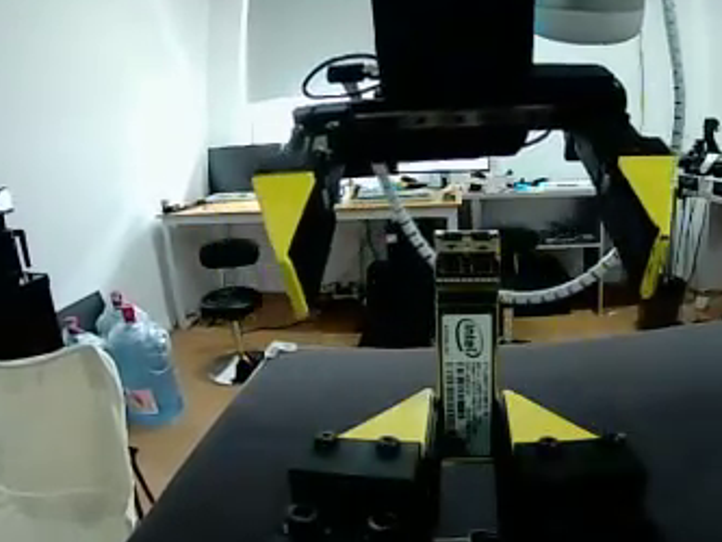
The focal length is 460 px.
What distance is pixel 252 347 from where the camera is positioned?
247.3cm

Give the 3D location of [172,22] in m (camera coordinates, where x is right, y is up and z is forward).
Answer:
(-1.326, 1.531, 2.490)

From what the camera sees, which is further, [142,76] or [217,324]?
[217,324]

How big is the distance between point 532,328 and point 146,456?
1991mm

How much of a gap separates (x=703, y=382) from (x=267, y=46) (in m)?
3.15

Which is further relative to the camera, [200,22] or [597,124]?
[200,22]

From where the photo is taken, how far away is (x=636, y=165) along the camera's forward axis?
0.359 ft

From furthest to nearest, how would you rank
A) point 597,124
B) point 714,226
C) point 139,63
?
point 139,63 > point 714,226 > point 597,124

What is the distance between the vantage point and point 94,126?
2029mm

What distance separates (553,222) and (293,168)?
2692 mm

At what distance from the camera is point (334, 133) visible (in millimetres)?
185

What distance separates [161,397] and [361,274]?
159.5cm

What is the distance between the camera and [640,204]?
104 mm

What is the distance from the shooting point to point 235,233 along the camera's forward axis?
301.4cm

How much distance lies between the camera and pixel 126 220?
7.693ft

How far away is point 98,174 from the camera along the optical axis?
6.892 feet

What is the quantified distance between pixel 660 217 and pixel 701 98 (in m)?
3.18

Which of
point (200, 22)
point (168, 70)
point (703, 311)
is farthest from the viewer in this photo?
point (200, 22)

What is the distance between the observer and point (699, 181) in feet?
5.77

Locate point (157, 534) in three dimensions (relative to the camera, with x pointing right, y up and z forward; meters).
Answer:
(-0.177, -0.212, 0.300)

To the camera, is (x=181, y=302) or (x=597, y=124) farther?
(x=181, y=302)

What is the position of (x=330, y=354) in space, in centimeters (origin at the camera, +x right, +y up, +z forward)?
(-4.3, -11.1, 60.5)

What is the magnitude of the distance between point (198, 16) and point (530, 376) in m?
3.25
